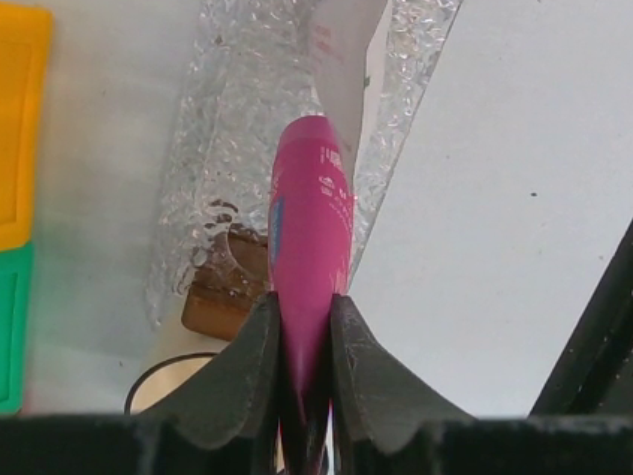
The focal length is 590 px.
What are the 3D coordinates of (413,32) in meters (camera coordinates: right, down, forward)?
(0.043, -0.091, 0.256)

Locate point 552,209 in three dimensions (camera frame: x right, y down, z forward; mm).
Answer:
(134, -16, 330)

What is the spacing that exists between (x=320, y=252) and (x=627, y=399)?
1.111 feet

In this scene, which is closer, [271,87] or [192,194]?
[271,87]

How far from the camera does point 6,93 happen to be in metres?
0.26

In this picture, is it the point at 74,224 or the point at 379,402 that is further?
the point at 74,224

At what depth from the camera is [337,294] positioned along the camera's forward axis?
13.5cm

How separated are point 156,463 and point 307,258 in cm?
10.1

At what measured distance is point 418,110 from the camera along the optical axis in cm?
30.3

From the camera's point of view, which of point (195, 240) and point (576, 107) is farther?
point (576, 107)

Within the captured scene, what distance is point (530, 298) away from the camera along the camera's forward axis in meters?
0.36

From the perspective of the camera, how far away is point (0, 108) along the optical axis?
25.9 cm

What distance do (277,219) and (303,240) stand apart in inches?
0.70

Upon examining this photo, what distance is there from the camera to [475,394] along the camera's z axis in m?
0.39

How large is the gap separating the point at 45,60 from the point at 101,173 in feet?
0.23

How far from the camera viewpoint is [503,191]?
32.5 cm

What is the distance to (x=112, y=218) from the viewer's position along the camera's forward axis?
1.085 feet

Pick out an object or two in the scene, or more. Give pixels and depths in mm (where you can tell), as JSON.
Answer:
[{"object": "pale whitish strip", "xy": [347, 45]}, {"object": "pink toothpaste", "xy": [310, 218], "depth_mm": 155}, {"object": "tray", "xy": [235, 83], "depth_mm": 294}]
